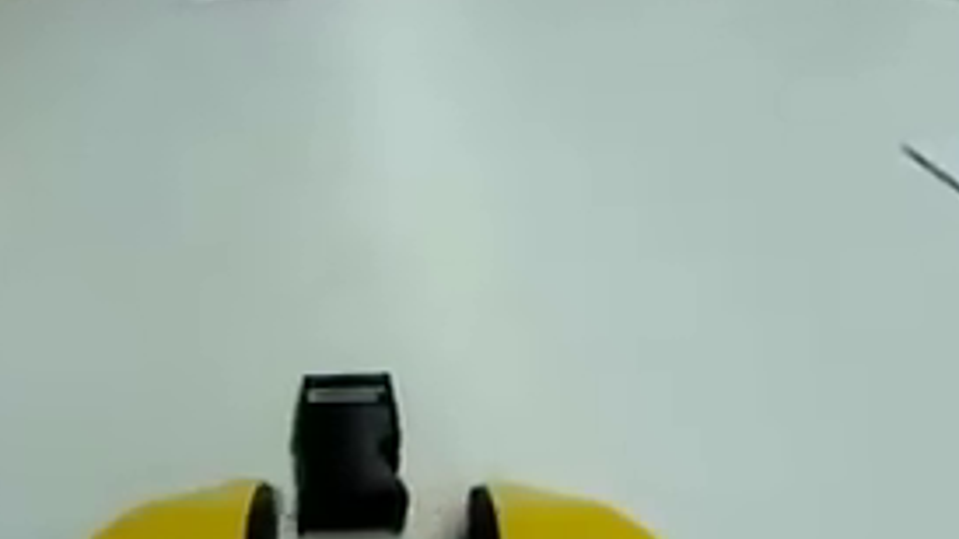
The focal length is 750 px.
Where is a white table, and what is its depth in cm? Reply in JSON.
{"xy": [733, 250], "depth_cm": 20.3}
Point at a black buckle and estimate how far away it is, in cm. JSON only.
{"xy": [355, 453], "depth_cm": 12.2}
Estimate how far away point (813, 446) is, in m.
0.13
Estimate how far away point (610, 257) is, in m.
0.20
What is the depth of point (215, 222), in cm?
22.8
